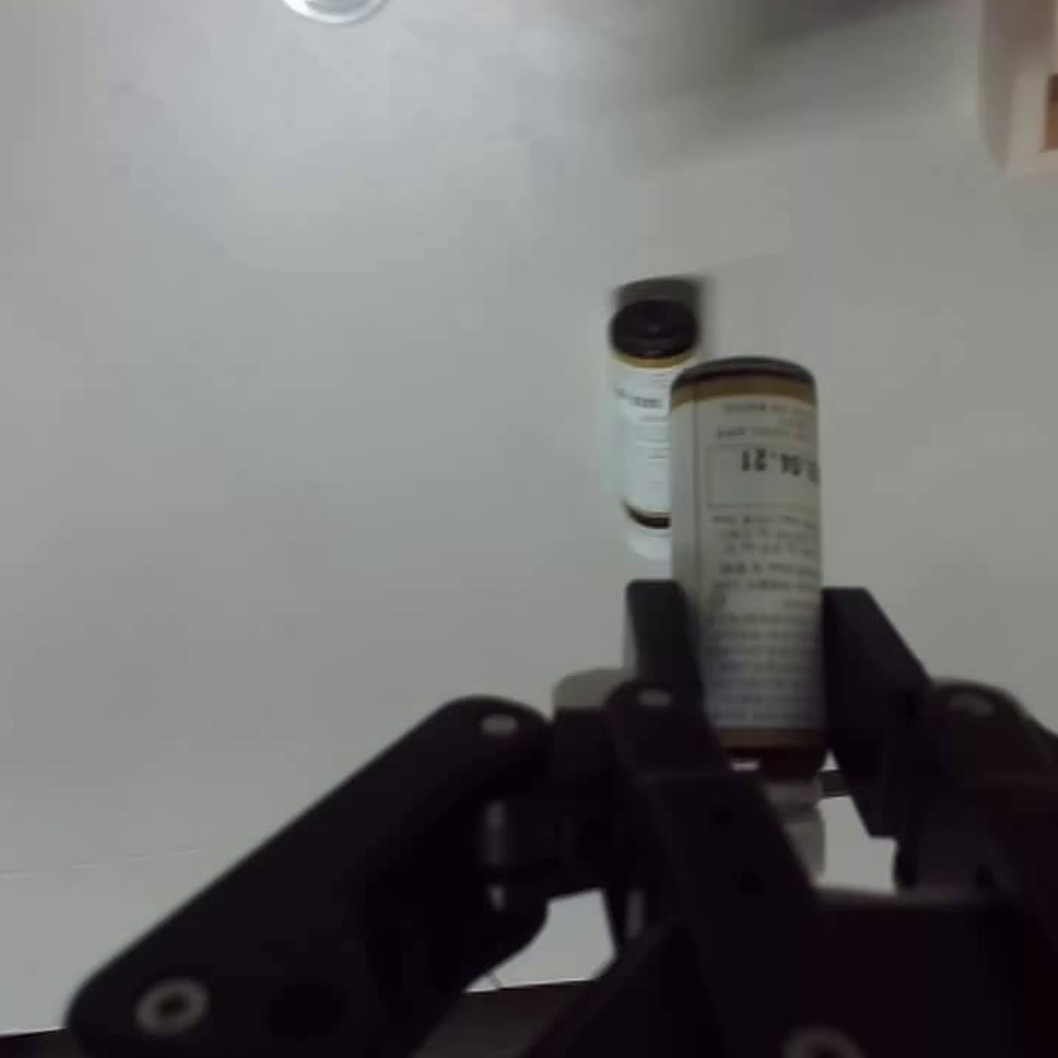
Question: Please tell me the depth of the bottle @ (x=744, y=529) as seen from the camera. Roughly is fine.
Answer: Maybe 16cm.

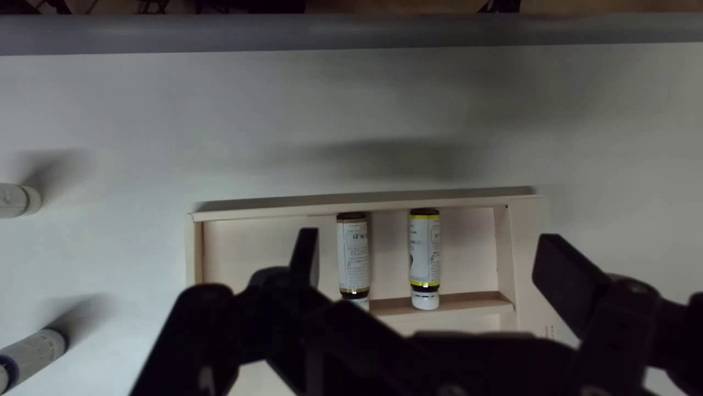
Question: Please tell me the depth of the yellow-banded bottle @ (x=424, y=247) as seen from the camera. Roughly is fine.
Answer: Maybe 32cm.

